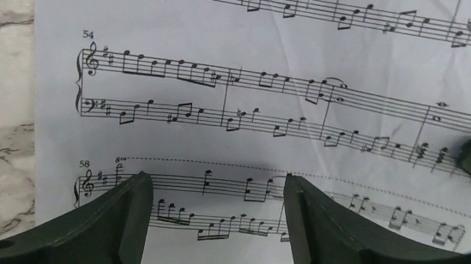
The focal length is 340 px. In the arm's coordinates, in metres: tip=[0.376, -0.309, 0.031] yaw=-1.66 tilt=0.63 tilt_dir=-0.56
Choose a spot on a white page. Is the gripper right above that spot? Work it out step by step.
White page: at (214, 63)
Spot straight below the gripper: (210, 171)
Error right in the picture ≈ 0.003 m
Error up in the picture ≈ 0.050 m
Picture right, in the arm's axes = (cos(yaw), sin(yaw)) = (cos(-1.66), sin(-1.66)) = (-0.089, -0.996)
Picture up, in the arm's axes = (-sin(yaw), cos(yaw)) = (0.996, -0.089)
Move = error right × picture right + error up × picture up = 0.003 × (-0.089, -0.996) + 0.050 × (0.996, -0.089) = (0.050, -0.007) m
Goal = tip + move = (0.376, -0.309) + (0.050, -0.007) = (0.426, -0.316) m
Distance to move = √(0.050² + (-0.007)²) = 0.050 m
Lined up (within 0.02 m)? 0.050 ≥ 0.02, so no
